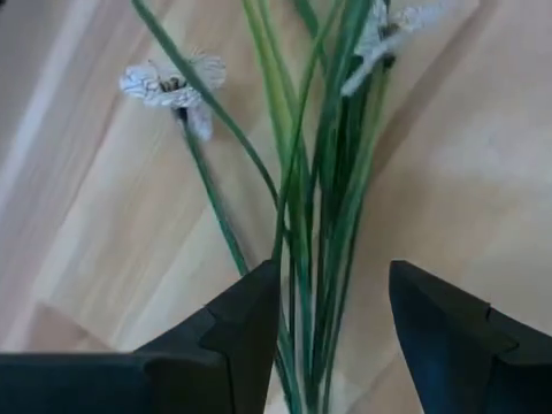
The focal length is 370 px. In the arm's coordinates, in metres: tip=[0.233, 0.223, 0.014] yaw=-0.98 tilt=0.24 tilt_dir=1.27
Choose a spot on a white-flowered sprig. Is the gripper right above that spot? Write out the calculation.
White-flowered sprig: at (152, 82)
Going straight down, the gripper lands at: (339, 259)
Offset right in the image ~ -0.062 m
Offset up in the image ~ 0.058 m
Image right, in the arm's axes = (cos(yaw), sin(yaw)) = (cos(-0.98), sin(-0.98)) = (0.557, -0.830)
Image up, in the arm's axes = (-sin(yaw), cos(yaw)) = (0.830, 0.557)
Move = offset right * image right + offset up * image up = -0.062 * (0.557, -0.830) + 0.058 * (0.830, 0.557) = (0.014, 0.084) m
Target = tip + move = (0.233, 0.223) + (0.014, 0.084) = (0.247, 0.307) m
Distance to move = sqrt(0.014**2 + 0.084**2) = 0.085 m
Lined up (within 0.02 m)? 0.085 >= 0.02, so no
